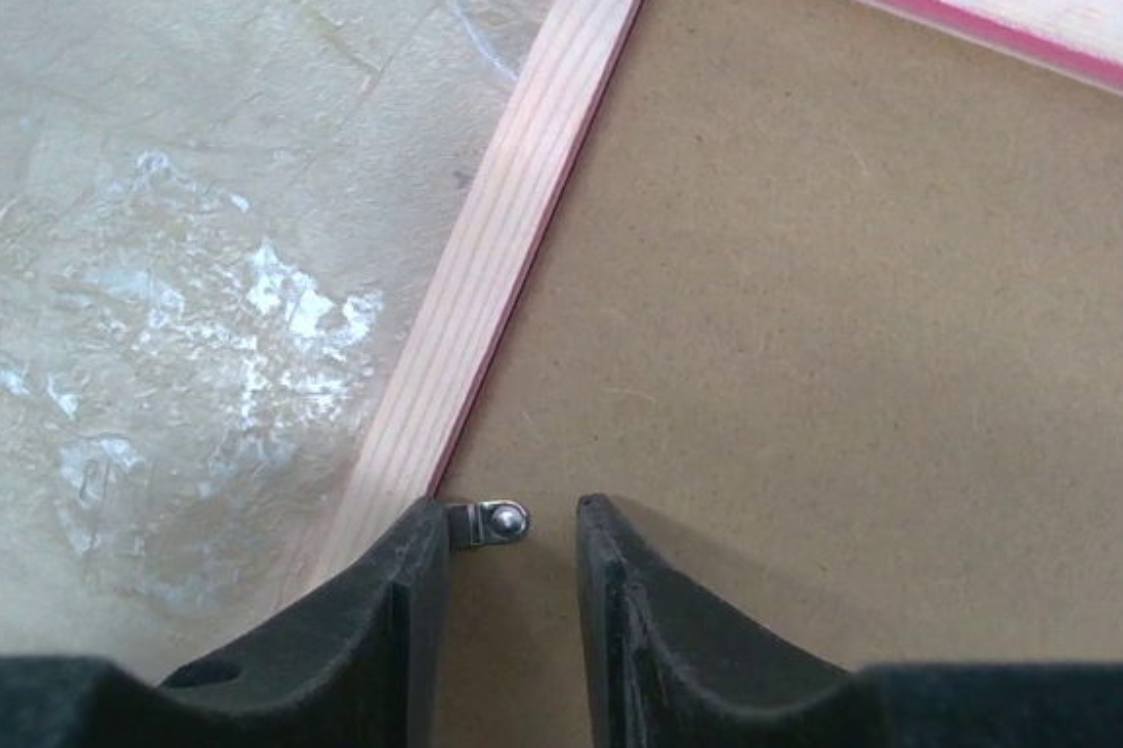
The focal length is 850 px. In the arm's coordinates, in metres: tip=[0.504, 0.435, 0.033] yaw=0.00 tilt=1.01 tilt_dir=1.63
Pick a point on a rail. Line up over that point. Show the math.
Rail: pixel (497, 256)
Going straight down, the gripper lands at: (515, 513)
Gap right in the image ≈ -0.004 m
Gap up in the image ≈ 0.048 m
Image right, in the arm's axes = (cos(yaw), sin(yaw)) = (cos(0.00), sin(0.00)) = (1.000, 0.000)
Image up, in the arm's axes = (-sin(yaw), cos(yaw)) = (0.000, 1.000)
Move = gap right × image right + gap up × image up = -0.004 × (1.000, 0.000) + 0.048 × (0.000, 1.000) = (-0.004, 0.048) m
Goal = tip + move = (0.504, 0.435) + (-0.004, 0.048) = (0.500, 0.483) m
Length of the move = √((-0.004)² + 0.048²) = 0.048 m
Lined up before the move (within 0.02 m)? 0.048 ≥ 0.02, so no
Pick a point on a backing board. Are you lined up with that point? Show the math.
Backing board: pixel (946, 334)
Going straight down, the gripper lands at: (515, 513)
Gap right in the image ≈ 0.079 m
Gap up in the image ≈ 0.032 m
Image right, in the arm's axes = (cos(yaw), sin(yaw)) = (cos(0.00), sin(0.00)) = (1.000, 0.000)
Image up, in the arm's axes = (-sin(yaw), cos(yaw)) = (0.000, 1.000)
Move = gap right × image right + gap up × image up = 0.079 × (1.000, 0.000) + 0.032 × (0.000, 1.000) = (0.079, 0.032) m
Goal = tip + move = (0.504, 0.435) + (0.079, 0.032) = (0.583, 0.467) m
Length of the move = √(0.079² + 0.032²) = 0.085 m
Lined up (within 0.02 m)? 0.085 ≥ 0.02, so no
